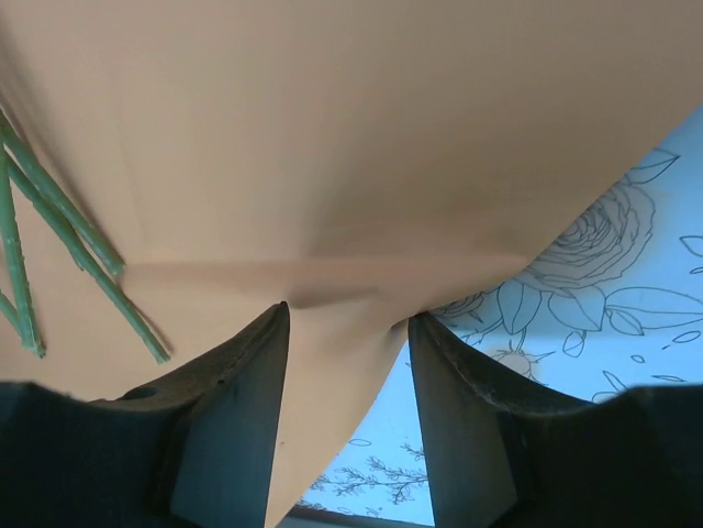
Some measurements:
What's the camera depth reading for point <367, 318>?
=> 15.6 cm
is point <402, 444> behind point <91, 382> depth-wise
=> No
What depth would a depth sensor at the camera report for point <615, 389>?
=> 13.7 cm
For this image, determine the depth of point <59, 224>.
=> 18.6 cm
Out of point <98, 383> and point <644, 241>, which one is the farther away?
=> Point <98, 383>
